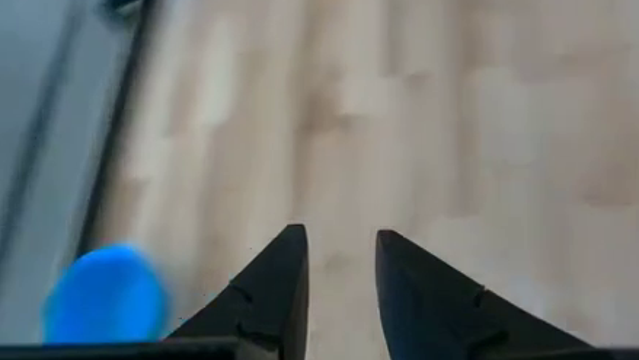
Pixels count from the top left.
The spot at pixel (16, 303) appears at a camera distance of 1.58m.
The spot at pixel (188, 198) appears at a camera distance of 0.52m.
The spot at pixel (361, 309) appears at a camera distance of 0.43m.
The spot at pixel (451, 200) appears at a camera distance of 0.44m.
